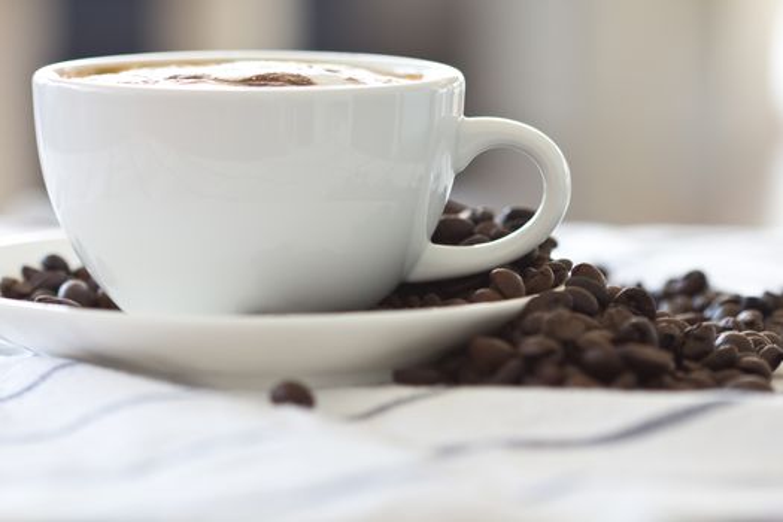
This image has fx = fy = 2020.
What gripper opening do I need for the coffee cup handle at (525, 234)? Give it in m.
roughly 0.026 m
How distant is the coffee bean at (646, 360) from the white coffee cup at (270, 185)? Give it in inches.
Around 3.4 in, point to point.
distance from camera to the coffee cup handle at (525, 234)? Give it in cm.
I'd estimate 46.2 cm.
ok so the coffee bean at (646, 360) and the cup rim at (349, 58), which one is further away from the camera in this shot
Probably the cup rim.
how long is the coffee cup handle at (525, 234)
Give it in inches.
Maybe 1.5 in.
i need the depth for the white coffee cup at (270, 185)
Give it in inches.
It's roughly 16.7 in from the lens.
